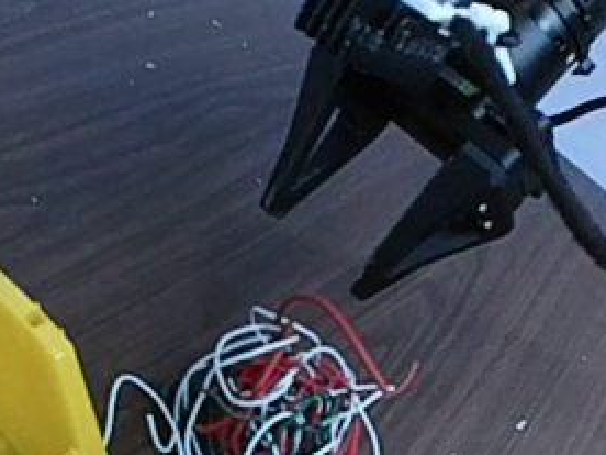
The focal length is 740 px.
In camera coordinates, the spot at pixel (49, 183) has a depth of 0.41 m.
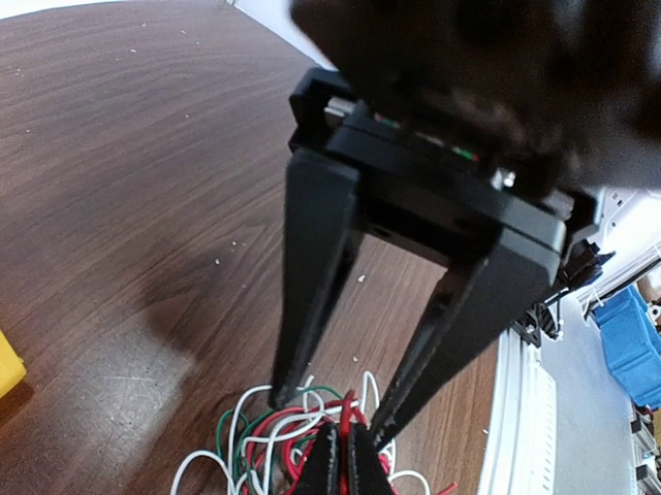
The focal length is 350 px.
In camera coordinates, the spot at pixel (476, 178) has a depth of 0.08 m.
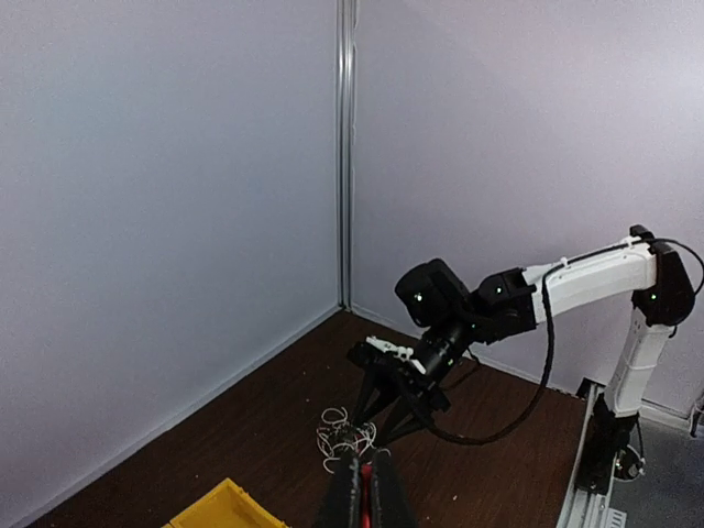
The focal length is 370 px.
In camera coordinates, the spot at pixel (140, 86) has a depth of 0.46 m.
